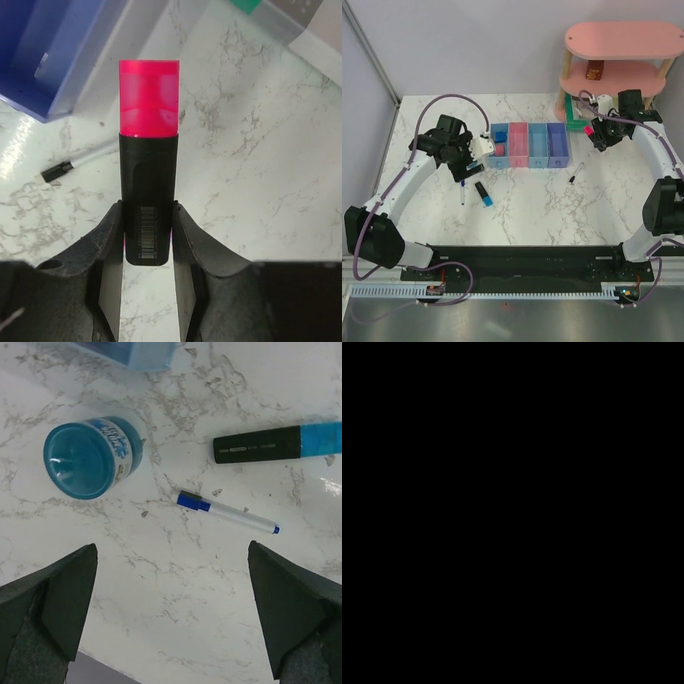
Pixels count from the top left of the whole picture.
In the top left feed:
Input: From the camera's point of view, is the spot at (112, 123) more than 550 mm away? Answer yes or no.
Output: No.
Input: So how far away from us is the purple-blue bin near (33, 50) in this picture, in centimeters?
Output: 25.3
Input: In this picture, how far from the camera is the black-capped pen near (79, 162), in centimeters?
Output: 28.3
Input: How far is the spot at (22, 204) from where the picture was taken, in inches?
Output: 11.6
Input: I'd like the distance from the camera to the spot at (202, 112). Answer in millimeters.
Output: 281
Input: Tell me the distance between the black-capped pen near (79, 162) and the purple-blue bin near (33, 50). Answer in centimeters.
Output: 11.5
